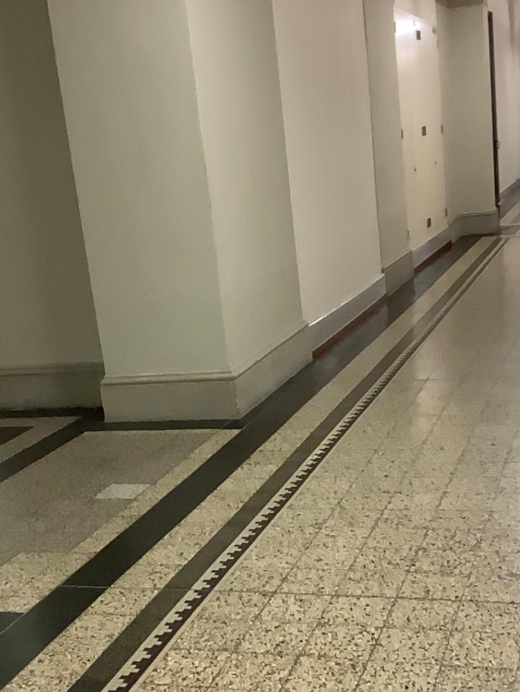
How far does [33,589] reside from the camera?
3.55 meters

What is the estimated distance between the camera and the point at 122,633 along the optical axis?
315 centimetres

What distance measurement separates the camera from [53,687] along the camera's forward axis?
2.85 metres

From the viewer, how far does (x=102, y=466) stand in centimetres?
495

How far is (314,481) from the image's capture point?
173 inches

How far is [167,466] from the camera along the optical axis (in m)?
4.82

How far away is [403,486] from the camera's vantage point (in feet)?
13.8

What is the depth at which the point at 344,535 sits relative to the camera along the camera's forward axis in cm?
376
